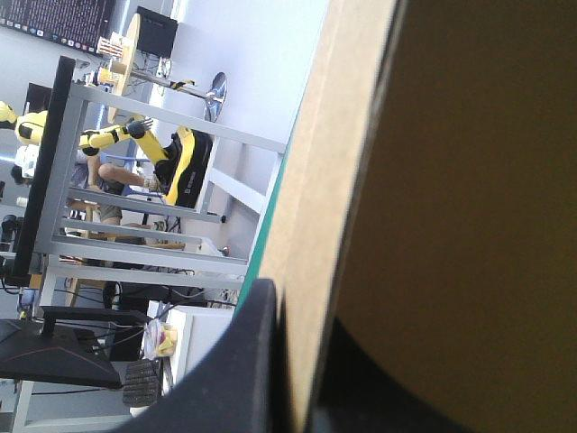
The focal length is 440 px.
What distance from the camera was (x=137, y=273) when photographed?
4.910 ft

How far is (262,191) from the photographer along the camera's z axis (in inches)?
71.59

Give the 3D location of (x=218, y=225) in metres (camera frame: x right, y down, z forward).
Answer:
(-0.335, 0.158, 2.264)

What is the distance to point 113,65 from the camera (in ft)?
8.459

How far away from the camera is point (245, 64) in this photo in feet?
7.674

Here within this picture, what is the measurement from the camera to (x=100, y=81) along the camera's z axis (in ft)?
8.981

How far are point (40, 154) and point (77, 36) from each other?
279.8cm

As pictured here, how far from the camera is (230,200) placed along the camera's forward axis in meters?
2.181

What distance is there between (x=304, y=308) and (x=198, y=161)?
242.2 centimetres

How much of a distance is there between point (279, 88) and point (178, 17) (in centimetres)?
209.6

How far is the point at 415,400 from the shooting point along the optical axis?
0.066 meters

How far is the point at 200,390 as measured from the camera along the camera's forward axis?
0.225 feet

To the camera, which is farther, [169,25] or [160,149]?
[169,25]

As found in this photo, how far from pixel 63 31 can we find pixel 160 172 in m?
1.832

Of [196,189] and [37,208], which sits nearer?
[37,208]

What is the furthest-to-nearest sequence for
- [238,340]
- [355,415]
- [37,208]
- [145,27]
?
[145,27]
[37,208]
[238,340]
[355,415]

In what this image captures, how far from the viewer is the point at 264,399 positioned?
0.218 ft

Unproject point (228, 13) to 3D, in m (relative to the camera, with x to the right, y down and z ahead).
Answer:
(-0.343, -1.111, 2.748)

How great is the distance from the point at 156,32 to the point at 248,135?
2551 millimetres

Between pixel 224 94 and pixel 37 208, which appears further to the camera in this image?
pixel 224 94

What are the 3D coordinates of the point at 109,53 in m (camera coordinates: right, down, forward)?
(-1.042, -0.837, 2.677)

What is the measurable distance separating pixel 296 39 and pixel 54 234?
3.944 ft

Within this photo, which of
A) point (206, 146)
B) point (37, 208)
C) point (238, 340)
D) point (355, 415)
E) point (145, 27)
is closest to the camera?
point (355, 415)
